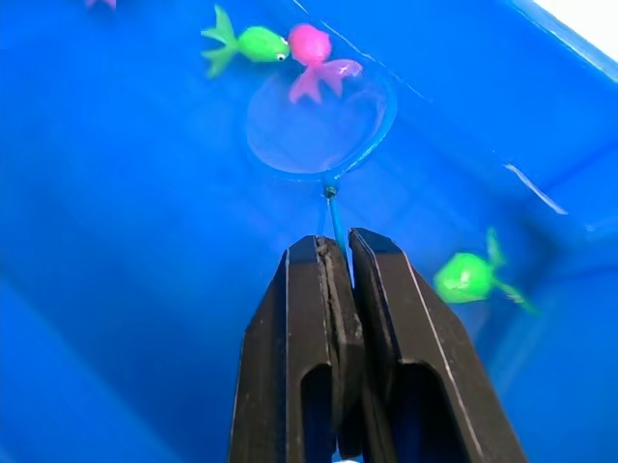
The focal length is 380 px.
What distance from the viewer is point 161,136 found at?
0.529ft

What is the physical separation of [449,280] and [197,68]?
142 millimetres

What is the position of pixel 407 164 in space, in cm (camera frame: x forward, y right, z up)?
(16.5, 4.3, 2.8)

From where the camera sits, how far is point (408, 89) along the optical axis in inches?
6.64

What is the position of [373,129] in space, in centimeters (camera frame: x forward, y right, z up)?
(16.5, 2.8, 4.3)

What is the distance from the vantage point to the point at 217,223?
0.497 feet

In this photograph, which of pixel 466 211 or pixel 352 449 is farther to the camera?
pixel 466 211

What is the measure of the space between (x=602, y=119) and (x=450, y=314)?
4.61 inches

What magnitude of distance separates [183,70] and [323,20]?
69mm

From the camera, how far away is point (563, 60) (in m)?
0.128

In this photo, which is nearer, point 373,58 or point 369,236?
point 369,236

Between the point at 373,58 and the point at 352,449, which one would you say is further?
the point at 373,58

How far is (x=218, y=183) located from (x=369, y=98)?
0.250ft

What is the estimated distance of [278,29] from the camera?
0.179 m

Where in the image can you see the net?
[319, 121]

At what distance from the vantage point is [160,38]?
0.564 feet

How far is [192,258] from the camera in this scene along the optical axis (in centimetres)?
14.5

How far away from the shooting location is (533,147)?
0.499ft
